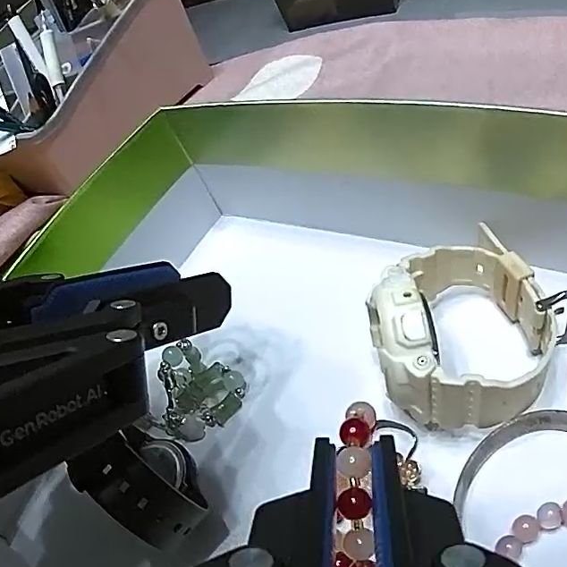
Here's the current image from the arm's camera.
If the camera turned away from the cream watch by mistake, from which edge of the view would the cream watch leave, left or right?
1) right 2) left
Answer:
1
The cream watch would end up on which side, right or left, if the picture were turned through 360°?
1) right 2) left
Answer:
1
